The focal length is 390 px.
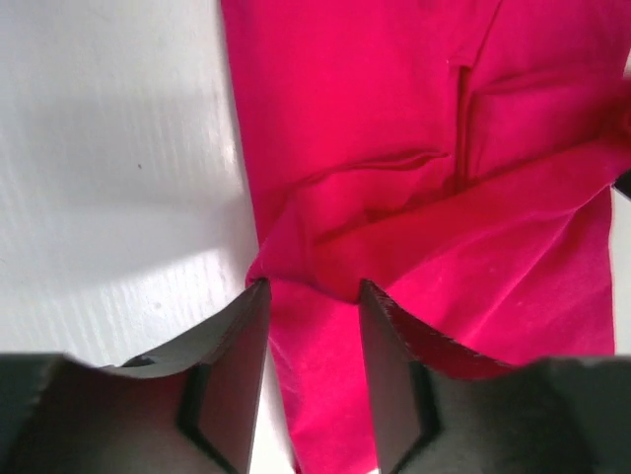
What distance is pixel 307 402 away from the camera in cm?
18.0

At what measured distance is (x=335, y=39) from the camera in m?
0.147

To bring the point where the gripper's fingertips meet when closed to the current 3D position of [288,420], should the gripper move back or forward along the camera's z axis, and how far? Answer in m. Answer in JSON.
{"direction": "forward", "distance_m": 0.038}

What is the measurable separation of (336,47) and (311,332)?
115mm

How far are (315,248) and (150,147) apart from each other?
74mm

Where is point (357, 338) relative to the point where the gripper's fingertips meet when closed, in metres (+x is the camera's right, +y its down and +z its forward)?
(0.021, 0.028, 0.029)

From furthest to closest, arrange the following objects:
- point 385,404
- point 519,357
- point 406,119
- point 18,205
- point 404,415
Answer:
point 519,357 → point 406,119 → point 18,205 → point 385,404 → point 404,415

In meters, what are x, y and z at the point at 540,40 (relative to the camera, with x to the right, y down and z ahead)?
(0.105, -0.092, 0.176)

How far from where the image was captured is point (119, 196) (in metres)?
0.146

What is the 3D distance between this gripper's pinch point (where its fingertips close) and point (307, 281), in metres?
0.011

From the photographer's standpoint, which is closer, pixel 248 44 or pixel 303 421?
pixel 248 44

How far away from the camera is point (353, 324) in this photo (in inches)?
6.88

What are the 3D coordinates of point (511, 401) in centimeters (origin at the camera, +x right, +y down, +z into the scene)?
(1.9, 1.6, 3.8)

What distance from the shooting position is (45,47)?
12.2 centimetres

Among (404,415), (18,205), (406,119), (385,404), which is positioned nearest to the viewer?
(404,415)

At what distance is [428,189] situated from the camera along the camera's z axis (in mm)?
180

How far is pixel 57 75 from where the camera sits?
4.96 inches

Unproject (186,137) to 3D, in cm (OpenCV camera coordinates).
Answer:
(-4.9, -3.9, 14.8)

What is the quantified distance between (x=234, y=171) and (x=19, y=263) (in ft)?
0.282

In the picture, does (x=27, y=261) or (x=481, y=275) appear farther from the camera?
(x=481, y=275)

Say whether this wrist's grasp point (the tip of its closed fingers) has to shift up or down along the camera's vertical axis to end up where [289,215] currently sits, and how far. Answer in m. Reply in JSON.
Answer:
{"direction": "up", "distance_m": 0.027}

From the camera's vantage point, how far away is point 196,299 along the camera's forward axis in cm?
17.3

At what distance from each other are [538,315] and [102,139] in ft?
0.781

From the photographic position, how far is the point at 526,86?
17.8 cm

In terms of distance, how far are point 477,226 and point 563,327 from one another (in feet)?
0.364

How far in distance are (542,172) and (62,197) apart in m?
0.212

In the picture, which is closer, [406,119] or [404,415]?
[404,415]
